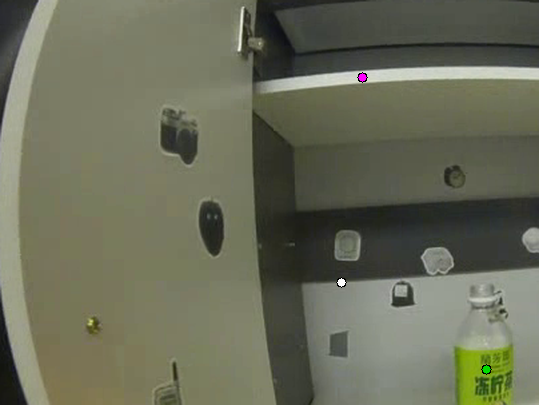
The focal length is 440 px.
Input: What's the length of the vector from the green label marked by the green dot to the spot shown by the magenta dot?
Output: 34.3 centimetres.
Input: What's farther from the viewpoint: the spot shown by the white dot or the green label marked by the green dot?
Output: The spot shown by the white dot.
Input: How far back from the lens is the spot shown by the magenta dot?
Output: 39.0 centimetres.
